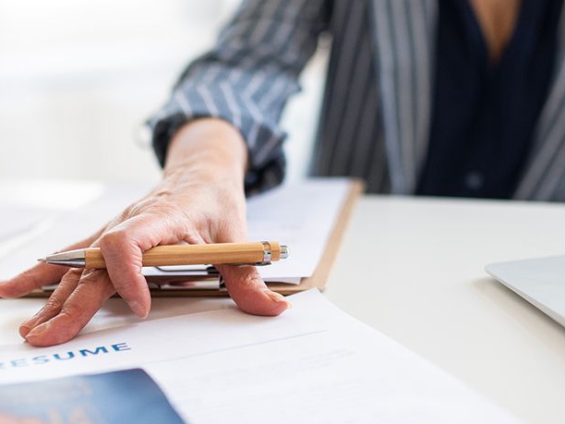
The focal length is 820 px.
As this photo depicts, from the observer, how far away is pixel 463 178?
1292 mm

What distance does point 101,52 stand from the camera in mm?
2317

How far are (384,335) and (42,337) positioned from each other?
0.22 meters

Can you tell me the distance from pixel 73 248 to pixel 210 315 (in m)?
0.15

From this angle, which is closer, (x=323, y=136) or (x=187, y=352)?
(x=187, y=352)

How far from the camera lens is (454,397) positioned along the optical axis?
1.44 feet

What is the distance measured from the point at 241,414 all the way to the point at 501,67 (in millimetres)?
953

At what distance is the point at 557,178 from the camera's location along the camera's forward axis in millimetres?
1239

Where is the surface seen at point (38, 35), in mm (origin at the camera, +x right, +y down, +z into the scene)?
(-644, -464, 2190)

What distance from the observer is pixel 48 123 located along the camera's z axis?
7.43 feet

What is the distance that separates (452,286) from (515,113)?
66 centimetres

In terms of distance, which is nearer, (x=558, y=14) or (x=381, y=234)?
(x=381, y=234)

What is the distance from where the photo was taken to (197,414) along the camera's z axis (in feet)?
1.40

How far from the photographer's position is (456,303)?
624mm

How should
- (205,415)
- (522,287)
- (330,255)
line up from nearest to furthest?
1. (205,415)
2. (522,287)
3. (330,255)

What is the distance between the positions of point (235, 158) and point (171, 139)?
12 cm

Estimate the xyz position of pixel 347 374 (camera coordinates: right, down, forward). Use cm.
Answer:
(4, 9, 47)

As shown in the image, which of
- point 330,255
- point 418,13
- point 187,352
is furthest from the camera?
point 418,13

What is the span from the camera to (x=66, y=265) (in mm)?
613

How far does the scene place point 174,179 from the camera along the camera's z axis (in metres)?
0.78

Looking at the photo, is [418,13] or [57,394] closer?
[57,394]

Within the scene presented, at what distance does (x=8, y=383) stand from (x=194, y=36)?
83.4 inches

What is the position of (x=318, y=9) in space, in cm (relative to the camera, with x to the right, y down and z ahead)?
(5, -31, 127)
